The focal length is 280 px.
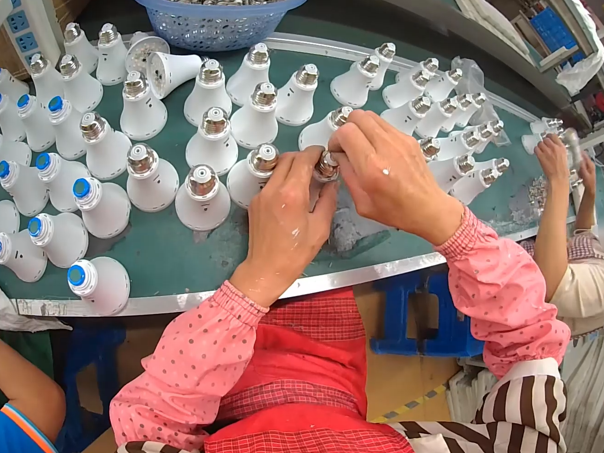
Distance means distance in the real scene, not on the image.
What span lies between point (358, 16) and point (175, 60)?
45.6 centimetres

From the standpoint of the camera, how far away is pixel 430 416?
1.187m

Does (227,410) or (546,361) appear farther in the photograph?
(227,410)

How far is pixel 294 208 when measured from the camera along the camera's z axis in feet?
0.804

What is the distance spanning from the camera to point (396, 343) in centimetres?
101.9

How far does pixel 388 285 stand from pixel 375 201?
946 mm

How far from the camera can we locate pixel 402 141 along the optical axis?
22.6cm

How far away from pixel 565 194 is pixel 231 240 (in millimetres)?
606

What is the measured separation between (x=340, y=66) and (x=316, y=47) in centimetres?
5.8

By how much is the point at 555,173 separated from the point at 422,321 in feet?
3.567

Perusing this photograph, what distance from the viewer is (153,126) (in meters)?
0.303

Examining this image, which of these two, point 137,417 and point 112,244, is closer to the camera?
point 137,417

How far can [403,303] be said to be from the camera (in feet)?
3.348

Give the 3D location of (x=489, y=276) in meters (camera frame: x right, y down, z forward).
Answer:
(0.180, 0.050, 0.225)

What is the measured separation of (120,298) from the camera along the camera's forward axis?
9.91 inches

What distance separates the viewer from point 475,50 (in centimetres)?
71.9

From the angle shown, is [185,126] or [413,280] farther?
[413,280]

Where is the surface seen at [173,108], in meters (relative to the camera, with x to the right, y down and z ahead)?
(-0.174, -0.157, 0.325)

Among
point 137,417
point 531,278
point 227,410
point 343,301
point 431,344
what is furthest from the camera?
point 431,344

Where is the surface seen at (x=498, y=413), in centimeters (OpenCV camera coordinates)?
(19.4, 19.0, 18.1)

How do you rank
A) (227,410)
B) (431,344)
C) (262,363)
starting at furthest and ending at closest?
(431,344) → (262,363) → (227,410)

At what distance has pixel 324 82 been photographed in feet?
1.389

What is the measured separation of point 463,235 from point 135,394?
388 millimetres
